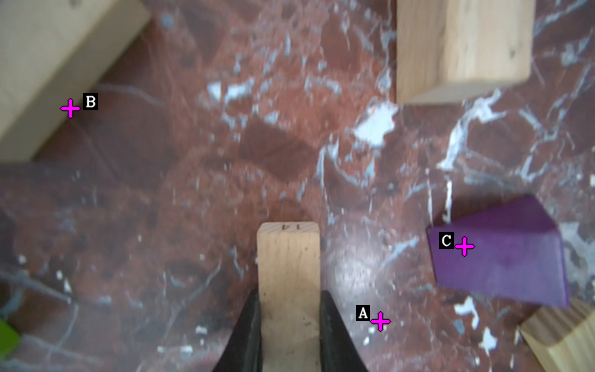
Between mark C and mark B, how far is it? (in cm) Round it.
Approximately 17 centimeters.

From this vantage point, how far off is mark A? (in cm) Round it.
Approximately 11 centimeters.

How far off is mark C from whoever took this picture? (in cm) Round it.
Approximately 9 centimeters.

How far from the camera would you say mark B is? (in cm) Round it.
Approximately 8 centimeters.

